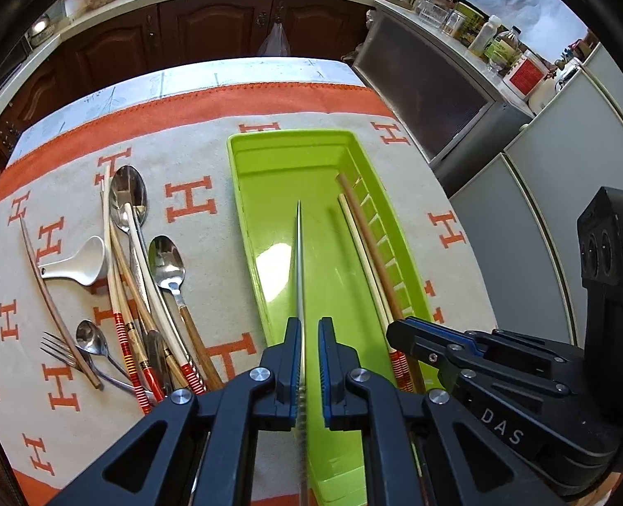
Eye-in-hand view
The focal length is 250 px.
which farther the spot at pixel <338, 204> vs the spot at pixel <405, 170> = the spot at pixel <405, 170>
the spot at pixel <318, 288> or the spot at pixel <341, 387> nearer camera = the spot at pixel <341, 387>
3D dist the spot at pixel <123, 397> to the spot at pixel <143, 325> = 6.5 cm
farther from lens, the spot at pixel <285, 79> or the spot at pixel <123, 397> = the spot at pixel <285, 79>
